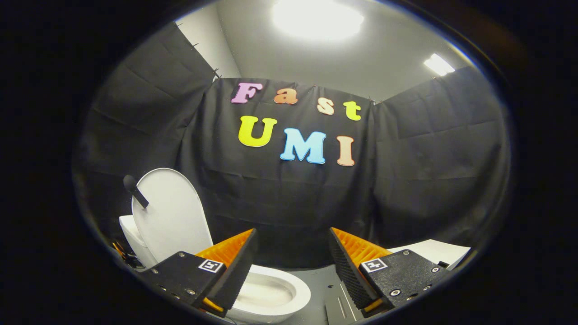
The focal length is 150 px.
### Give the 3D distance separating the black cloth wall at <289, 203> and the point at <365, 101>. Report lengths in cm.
Around 151.2cm, point to point.

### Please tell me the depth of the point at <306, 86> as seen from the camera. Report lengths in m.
1.359m or so.

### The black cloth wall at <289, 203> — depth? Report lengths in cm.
Somewhere near 111.3cm.

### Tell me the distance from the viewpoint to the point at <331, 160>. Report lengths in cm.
Maybe 123.8cm.

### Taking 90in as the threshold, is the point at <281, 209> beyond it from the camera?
Nope.

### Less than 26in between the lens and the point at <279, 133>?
Nope.

